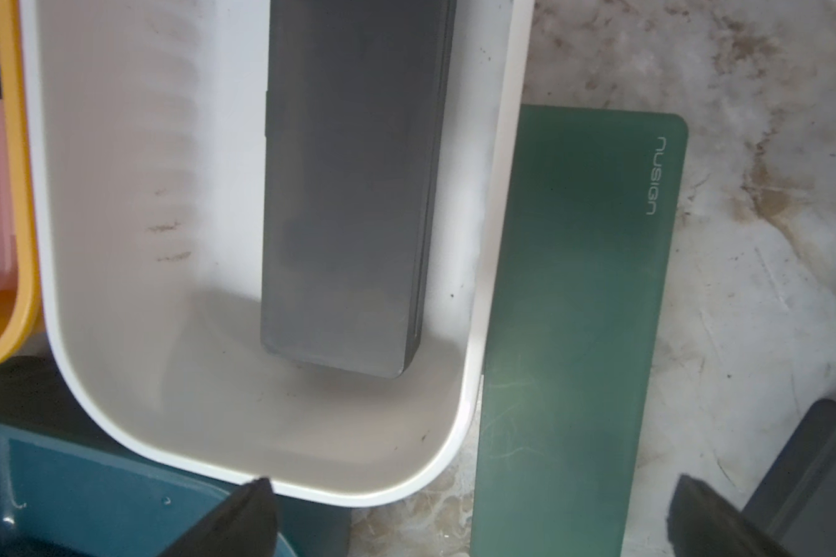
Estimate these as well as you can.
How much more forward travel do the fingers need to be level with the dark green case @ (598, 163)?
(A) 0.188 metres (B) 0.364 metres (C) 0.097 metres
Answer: (C) 0.097 metres
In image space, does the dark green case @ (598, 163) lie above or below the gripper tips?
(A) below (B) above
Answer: (B) above
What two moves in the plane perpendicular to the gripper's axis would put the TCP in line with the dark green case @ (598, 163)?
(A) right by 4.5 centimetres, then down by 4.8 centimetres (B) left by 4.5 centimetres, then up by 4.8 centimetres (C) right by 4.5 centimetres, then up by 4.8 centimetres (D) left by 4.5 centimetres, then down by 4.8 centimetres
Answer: (C) right by 4.5 centimetres, then up by 4.8 centimetres
